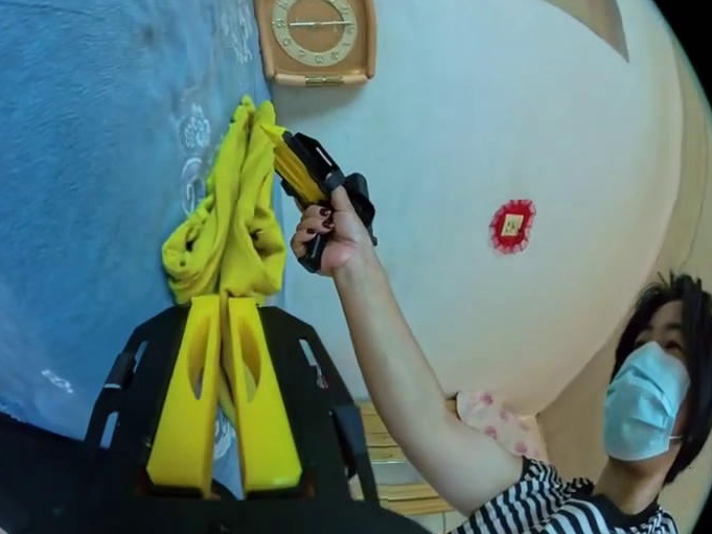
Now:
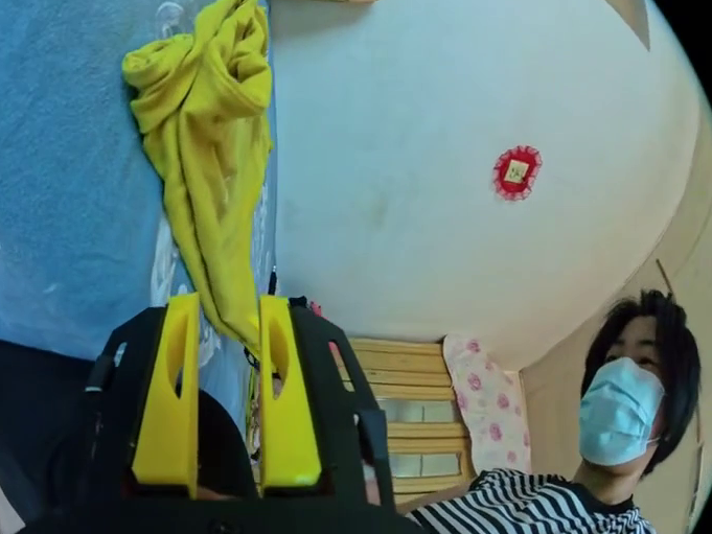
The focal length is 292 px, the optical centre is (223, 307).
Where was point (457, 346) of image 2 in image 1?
[470, 401]
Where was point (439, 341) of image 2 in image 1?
[452, 398]
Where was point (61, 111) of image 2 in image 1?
[123, 311]
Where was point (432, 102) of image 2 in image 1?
[427, 172]
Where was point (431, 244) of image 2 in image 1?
[436, 306]
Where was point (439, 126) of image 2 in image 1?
[435, 194]
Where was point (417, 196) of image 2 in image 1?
[419, 263]
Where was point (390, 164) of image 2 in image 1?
[391, 235]
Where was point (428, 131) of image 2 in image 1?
[424, 200]
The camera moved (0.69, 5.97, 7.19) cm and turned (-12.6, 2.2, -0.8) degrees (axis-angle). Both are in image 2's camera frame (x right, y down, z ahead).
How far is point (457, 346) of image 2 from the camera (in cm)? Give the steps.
In image 1: (470, 401)
Lens distortion: too large to triangulate
Depth by eye ≈ 258.6 cm
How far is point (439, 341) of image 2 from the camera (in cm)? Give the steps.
In image 1: (452, 398)
Lens distortion: too large to triangulate
Depth by eye ≈ 273.5 cm
